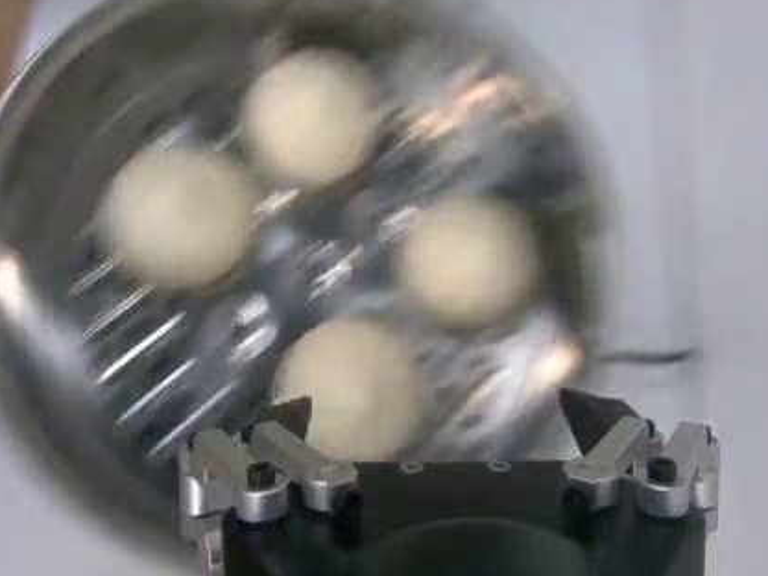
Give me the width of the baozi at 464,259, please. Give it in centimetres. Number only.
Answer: 7.0
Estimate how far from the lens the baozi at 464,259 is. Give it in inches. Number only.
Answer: 12.7
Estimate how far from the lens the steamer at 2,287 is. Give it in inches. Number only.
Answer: 10.7
